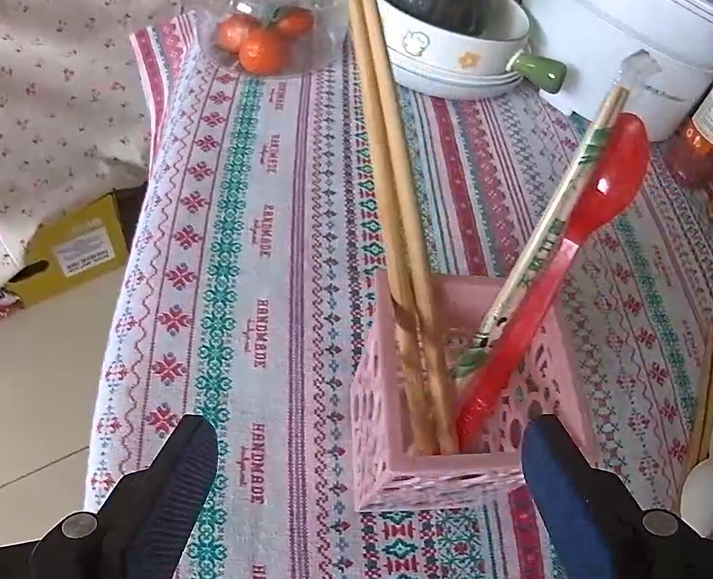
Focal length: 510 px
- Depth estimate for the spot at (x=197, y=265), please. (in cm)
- 29.3 cm.
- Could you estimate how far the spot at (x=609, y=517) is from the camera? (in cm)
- 7.4 cm.
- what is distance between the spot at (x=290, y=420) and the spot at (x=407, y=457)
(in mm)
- 113 mm.
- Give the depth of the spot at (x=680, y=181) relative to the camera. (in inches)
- 17.5 in.
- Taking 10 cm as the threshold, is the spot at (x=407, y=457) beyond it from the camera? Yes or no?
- Yes.
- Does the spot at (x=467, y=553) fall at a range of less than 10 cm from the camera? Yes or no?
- No.
